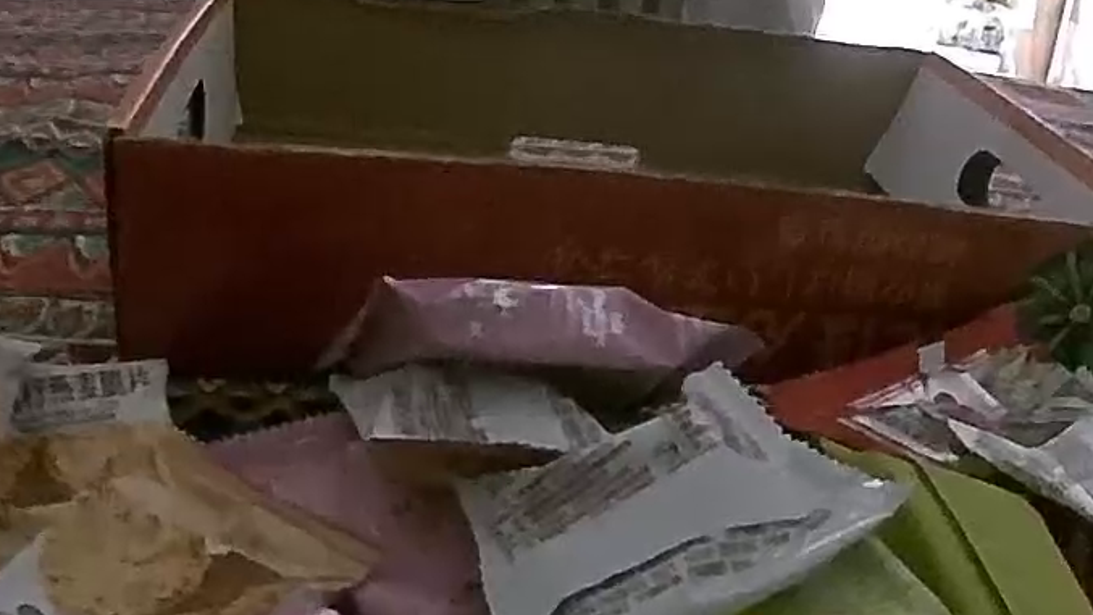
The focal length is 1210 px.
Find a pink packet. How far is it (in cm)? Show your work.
Position in the image: (615, 339)
Endpoints: (356, 320), (758, 353)
Size in pixels = √((758 - 356)² + (353 - 320)²) = 403 px
Actual size ≈ 9.6 cm
Depth = focal length · actual size / size in pixels = 1210 · 9.6 / 403 = 28.8 cm
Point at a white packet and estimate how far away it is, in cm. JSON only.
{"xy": [633, 544], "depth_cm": 22.1}
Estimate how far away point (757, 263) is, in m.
0.333
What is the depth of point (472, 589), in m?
0.236
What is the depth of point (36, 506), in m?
0.248
